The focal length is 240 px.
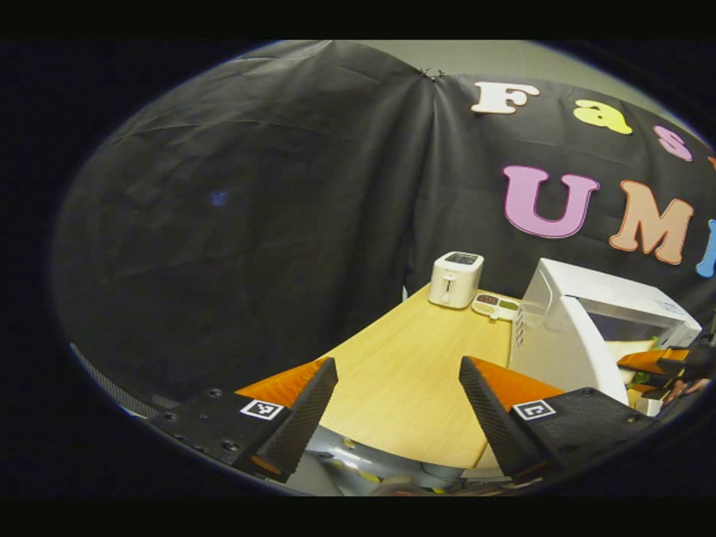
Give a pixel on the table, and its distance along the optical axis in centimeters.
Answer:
(409, 380), 36.1 centimeters

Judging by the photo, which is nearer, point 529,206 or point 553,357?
point 553,357

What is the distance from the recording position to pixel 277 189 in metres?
0.484

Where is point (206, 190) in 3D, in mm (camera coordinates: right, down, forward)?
(-306, -170, 379)

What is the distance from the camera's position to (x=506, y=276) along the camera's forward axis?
0.709m

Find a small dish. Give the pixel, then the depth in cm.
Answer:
[495,304], 62.9 cm

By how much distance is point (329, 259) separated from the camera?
25.18 inches

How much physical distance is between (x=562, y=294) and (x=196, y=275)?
25.71 inches

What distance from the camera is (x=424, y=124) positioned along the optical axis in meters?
0.673

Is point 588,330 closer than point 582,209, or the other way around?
point 588,330

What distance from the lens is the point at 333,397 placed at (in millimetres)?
318

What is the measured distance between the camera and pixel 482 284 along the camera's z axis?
0.766 metres

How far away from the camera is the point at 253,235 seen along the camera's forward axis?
0.484 meters

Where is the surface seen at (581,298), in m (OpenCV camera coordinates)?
(0.312, 0.049, 0.224)

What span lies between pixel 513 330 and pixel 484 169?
0.586 metres

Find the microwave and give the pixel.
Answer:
[595,328]

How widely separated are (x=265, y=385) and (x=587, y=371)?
0.805 ft

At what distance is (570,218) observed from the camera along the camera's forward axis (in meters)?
0.499

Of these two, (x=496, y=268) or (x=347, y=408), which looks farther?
(x=496, y=268)

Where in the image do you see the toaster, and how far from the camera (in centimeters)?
[454, 279], 58.5 centimeters

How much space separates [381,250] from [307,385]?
706mm
